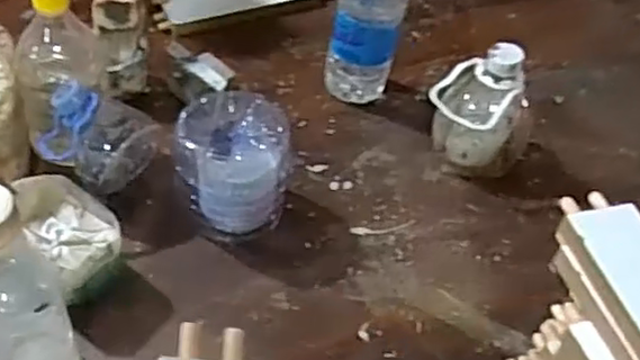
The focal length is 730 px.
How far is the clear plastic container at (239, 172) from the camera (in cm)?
67.5
